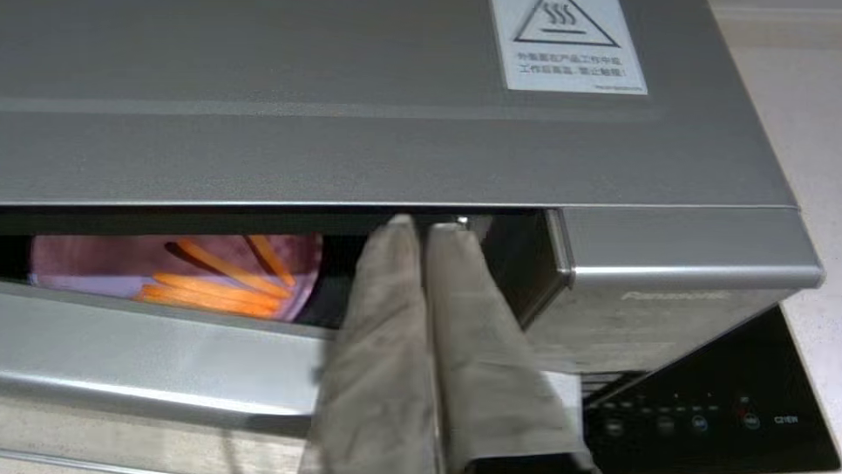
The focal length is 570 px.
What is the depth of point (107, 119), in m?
0.220
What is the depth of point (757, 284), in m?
0.208
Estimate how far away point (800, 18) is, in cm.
67.6
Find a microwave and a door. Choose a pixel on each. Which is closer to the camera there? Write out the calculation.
Microwave: at (245, 82), depth ≈ 23.2 cm
Door: at (71, 344), depth ≈ 18.5 cm
Comparison: 18.5 < 23.2
Closer to the camera: door
